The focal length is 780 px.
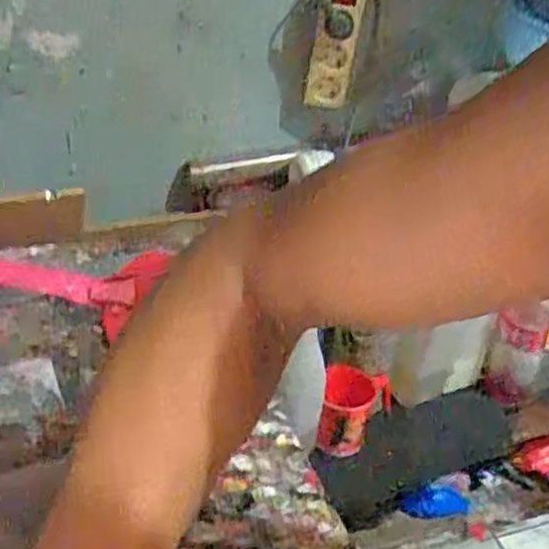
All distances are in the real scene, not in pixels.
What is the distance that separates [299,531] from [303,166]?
59.0 cm

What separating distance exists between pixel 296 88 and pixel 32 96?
35.4 cm

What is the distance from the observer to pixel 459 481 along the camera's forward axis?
1.105m

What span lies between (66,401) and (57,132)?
0.663 metres

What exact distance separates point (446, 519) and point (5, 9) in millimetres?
875

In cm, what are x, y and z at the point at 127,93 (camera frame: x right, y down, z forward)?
(-20.6, -25.3, 110.7)

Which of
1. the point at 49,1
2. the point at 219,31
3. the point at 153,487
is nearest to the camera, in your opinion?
the point at 153,487

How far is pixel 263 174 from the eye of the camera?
1.128 metres

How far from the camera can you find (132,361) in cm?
36.1

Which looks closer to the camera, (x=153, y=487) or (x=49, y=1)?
(x=153, y=487)

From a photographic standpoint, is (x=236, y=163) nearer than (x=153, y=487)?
No

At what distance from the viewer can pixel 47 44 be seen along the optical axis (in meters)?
0.966

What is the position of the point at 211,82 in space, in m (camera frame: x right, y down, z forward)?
(-0.089, -0.269, 1.116)

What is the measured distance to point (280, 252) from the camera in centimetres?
34.2

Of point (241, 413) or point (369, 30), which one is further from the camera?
point (369, 30)

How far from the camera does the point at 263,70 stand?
1.080 metres

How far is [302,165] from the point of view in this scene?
1.017m

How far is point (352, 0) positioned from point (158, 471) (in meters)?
0.736

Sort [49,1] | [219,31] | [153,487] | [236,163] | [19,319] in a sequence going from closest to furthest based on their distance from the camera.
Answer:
[153,487], [19,319], [49,1], [219,31], [236,163]

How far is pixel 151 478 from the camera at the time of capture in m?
0.332

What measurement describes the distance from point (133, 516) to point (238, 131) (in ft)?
3.285

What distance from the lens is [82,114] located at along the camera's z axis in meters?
1.096

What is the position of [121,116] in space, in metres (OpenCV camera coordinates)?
(-0.223, -0.230, 1.151)
